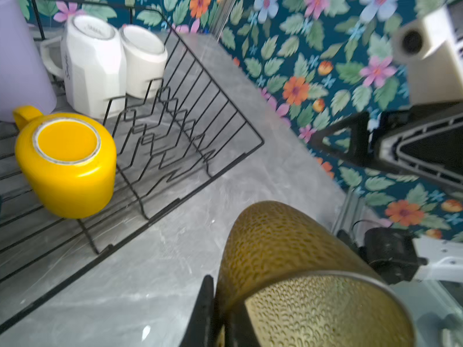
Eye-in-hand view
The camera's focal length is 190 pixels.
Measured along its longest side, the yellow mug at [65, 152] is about 111 mm.
